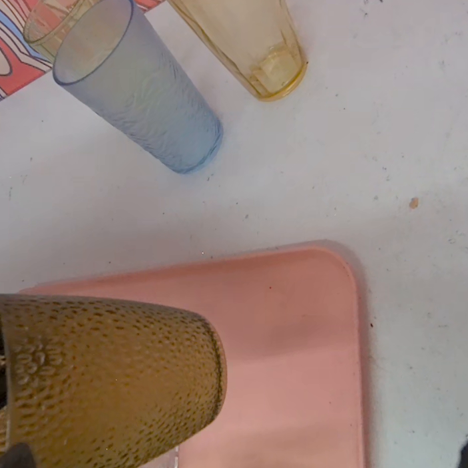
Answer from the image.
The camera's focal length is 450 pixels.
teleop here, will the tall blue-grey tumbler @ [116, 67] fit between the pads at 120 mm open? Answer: yes
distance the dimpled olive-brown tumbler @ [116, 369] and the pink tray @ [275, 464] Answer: around 15.3 cm
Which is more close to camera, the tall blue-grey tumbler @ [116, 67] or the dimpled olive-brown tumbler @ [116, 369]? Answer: the dimpled olive-brown tumbler
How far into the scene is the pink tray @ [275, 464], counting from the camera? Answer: around 27.4 cm
